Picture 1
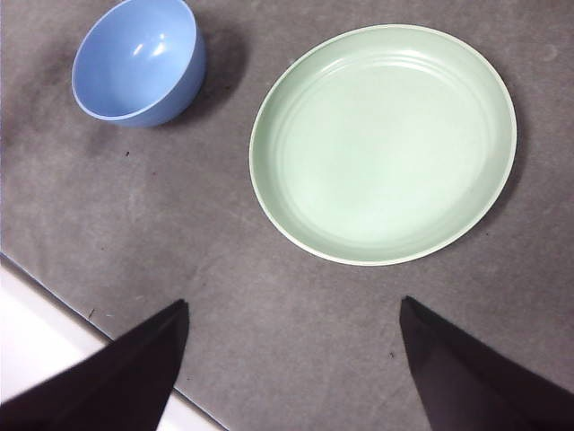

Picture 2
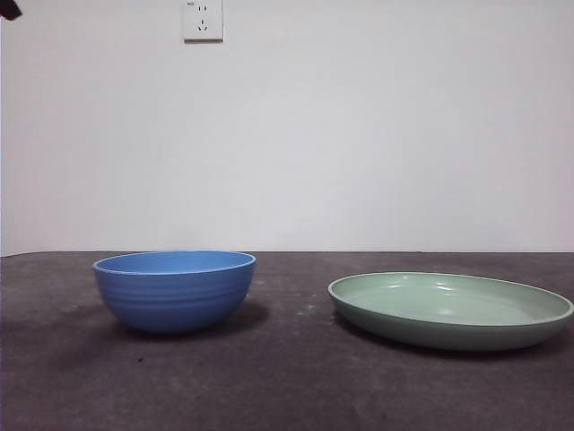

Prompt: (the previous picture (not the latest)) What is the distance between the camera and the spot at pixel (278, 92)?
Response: 355 mm

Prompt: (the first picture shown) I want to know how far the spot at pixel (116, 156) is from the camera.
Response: 416 mm

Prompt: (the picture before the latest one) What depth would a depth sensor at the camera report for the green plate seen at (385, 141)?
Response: 331 mm

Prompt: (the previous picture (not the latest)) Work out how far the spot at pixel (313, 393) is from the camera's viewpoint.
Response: 294 mm

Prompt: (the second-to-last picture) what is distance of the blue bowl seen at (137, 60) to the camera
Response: 430 mm

